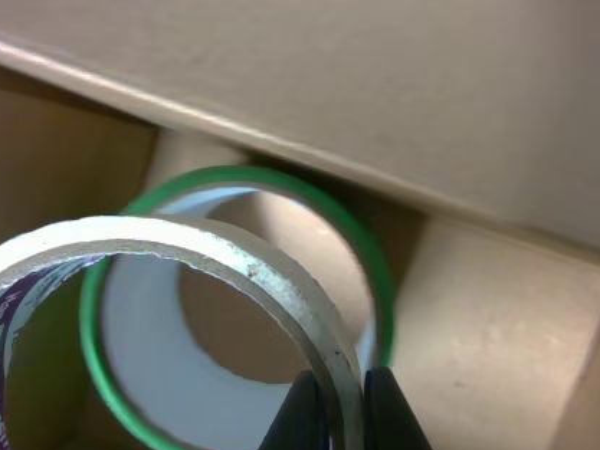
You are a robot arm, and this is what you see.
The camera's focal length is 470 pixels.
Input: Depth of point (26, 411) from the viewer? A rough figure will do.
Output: ~6 inches.
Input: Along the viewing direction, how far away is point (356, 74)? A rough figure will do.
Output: ~3 inches.
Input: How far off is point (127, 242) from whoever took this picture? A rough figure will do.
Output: ~3 inches.
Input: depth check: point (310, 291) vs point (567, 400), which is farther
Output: Point (567, 400).
